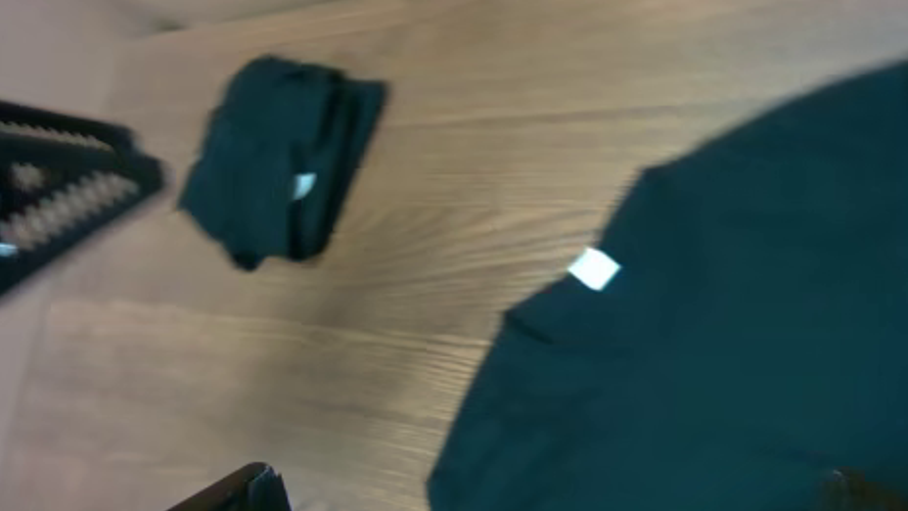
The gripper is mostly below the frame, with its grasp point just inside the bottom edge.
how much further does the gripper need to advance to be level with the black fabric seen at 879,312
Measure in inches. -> 12in
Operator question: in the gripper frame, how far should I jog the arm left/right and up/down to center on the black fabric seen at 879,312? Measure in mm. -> 227mm to the right, 137mm down
